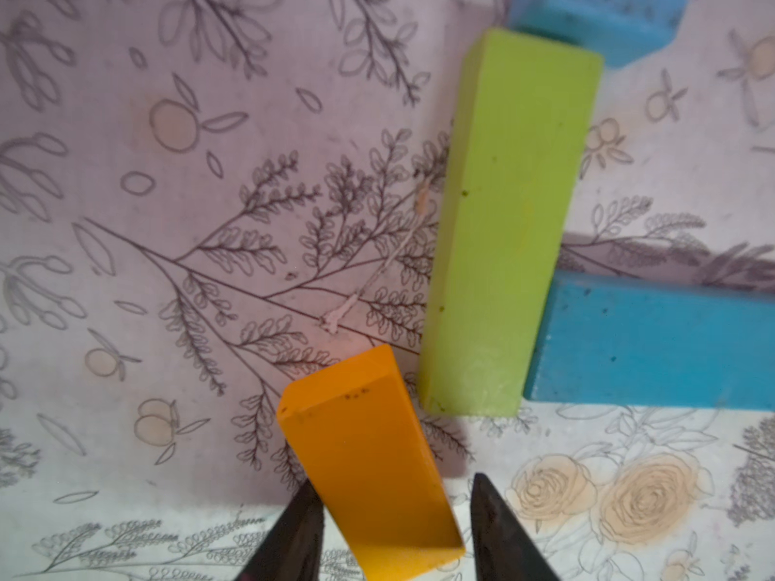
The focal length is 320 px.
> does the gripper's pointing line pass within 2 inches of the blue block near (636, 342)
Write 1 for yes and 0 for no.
0
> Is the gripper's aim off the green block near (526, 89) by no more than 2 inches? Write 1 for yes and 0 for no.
0
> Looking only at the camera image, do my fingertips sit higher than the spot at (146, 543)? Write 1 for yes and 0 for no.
1.
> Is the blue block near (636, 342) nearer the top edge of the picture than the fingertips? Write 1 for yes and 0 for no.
1.
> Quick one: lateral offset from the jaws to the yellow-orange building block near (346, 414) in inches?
0.5 inches to the left, roughly.
